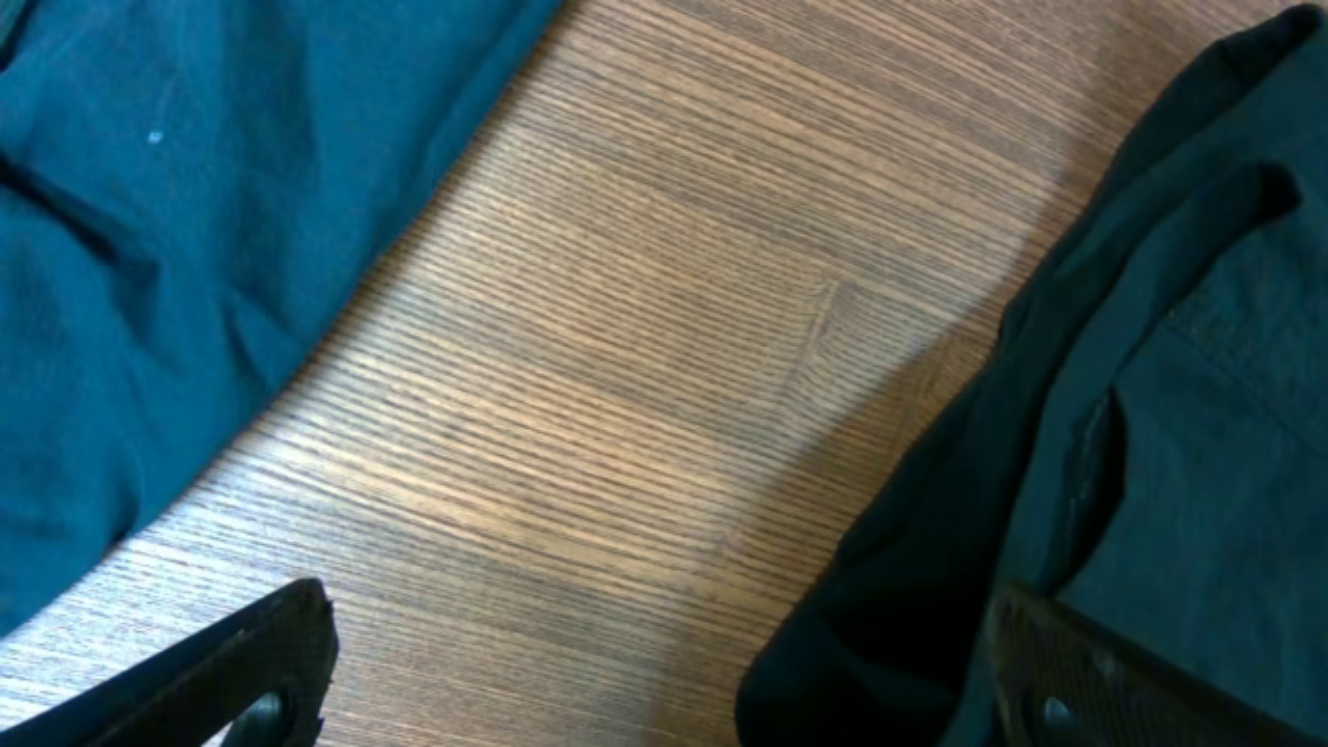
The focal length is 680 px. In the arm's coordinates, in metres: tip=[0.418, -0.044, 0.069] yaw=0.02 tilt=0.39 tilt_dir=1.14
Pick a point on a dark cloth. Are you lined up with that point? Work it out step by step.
Dark cloth: at (1113, 478)
Going straight down, the gripper lands at: (606, 473)
Offset right in the image: about 0.145 m
Offset up in the image: about -0.005 m
Image right, in the arm's axes = (cos(yaw), sin(yaw)) = (cos(0.02), sin(0.02)) = (1.000, 0.020)
Image up, in the arm's axes = (-sin(yaw), cos(yaw)) = (-0.020, 1.000)
Move = offset right * image right + offset up * image up = 0.145 * (1.000, 0.020) + (-0.005) * (-0.020, 1.000) = (0.145, -0.002) m
New position = tip + move = (0.418, -0.044) + (0.145, -0.002) = (0.563, -0.046) m
Length of the move = sqrt(0.145^2 + (-0.002)^2) = 0.145 m
Lined up (within 0.02 m)? 0.145 >= 0.02, so no
